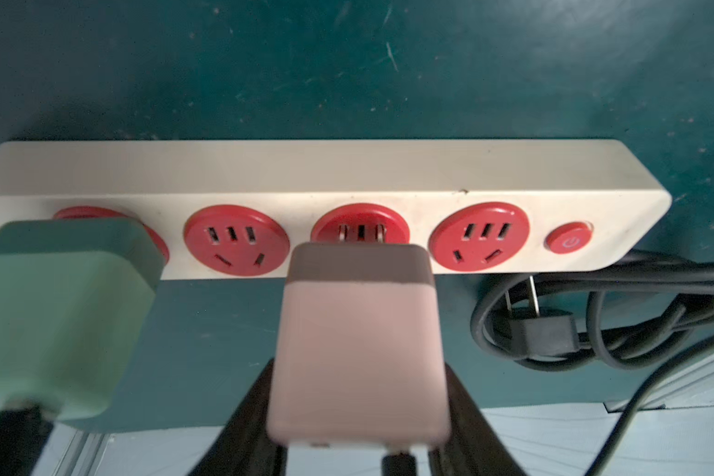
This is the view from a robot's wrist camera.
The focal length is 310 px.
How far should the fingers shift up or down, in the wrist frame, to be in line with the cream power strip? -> 49mm up.
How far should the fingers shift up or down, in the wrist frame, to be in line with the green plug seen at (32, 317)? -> 33mm up.
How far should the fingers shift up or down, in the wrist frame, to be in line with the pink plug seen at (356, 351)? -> 26mm up.
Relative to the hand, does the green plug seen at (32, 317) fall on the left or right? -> Left.
